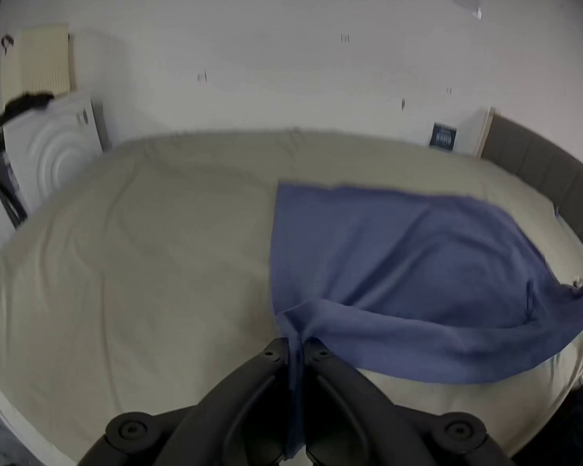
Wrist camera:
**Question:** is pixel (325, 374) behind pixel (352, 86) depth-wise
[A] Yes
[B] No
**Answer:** [B]

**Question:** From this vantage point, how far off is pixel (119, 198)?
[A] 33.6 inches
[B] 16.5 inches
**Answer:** [B]

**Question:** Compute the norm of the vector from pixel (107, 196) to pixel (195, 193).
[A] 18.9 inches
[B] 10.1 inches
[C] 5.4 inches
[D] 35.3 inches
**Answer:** [B]

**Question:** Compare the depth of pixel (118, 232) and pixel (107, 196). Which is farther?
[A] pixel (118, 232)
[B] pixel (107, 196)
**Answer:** [B]

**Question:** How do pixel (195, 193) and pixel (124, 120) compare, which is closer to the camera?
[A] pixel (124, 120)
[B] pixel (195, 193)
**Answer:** [B]

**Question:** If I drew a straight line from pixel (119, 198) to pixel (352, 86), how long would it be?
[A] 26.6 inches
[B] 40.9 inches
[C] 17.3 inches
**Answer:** [B]

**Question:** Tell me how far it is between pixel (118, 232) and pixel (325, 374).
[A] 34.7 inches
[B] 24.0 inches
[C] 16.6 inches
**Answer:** [C]

